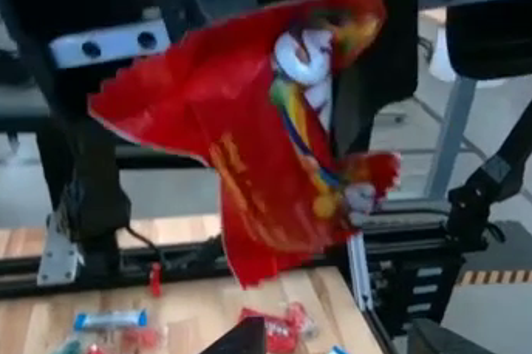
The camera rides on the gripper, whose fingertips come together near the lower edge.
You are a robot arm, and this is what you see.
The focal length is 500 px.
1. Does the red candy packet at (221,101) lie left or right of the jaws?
Looks like left.
